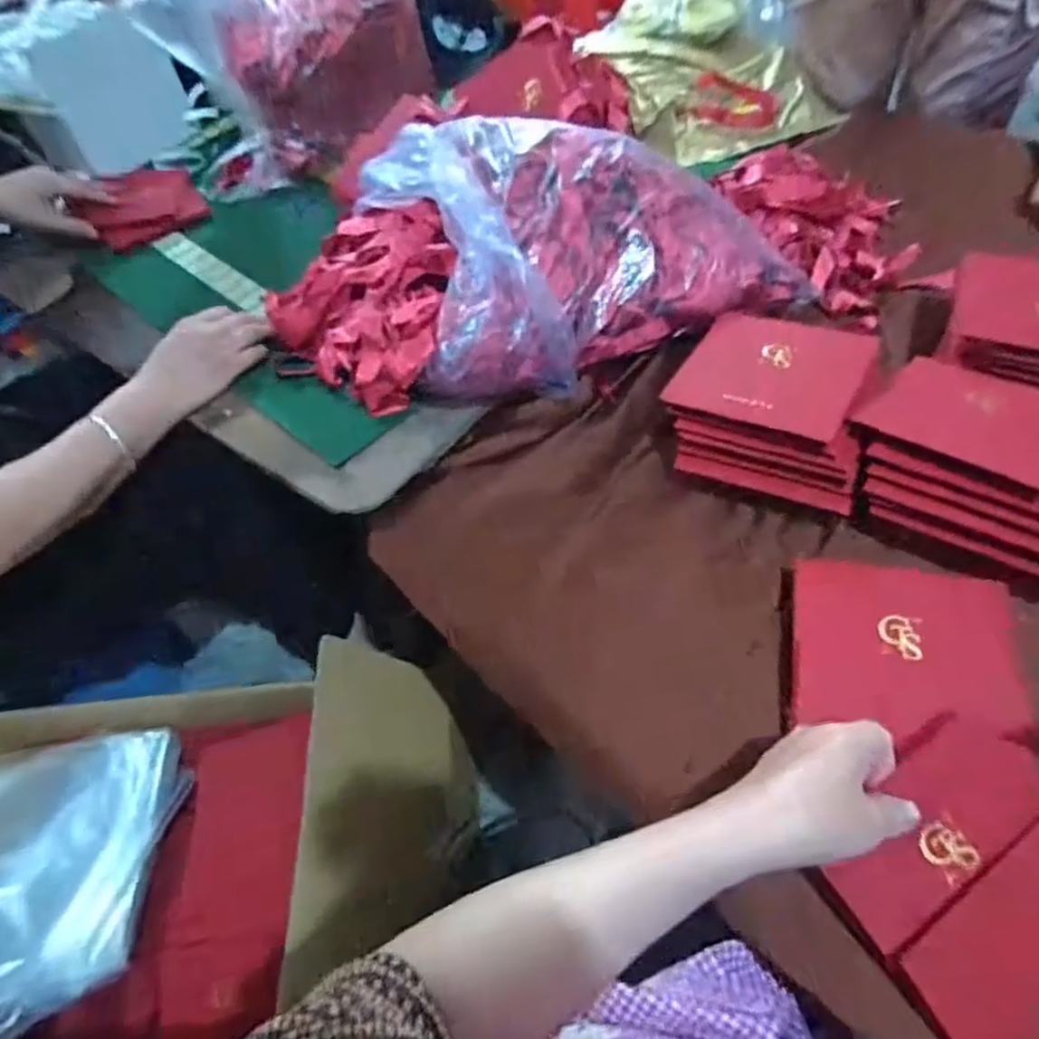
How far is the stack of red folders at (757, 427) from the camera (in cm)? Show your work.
Opposite edges: (661, 400), (855, 437)
Real size ≈ 17.2 cm
Size in the image = sqrt((855 - 661)^2 + (437 - 400)^2) = 197 px
Focal length ≈ 670 px
Depth = focal length * real size / size in the image = 670 * 17.2 / 197 = 58.5 cm
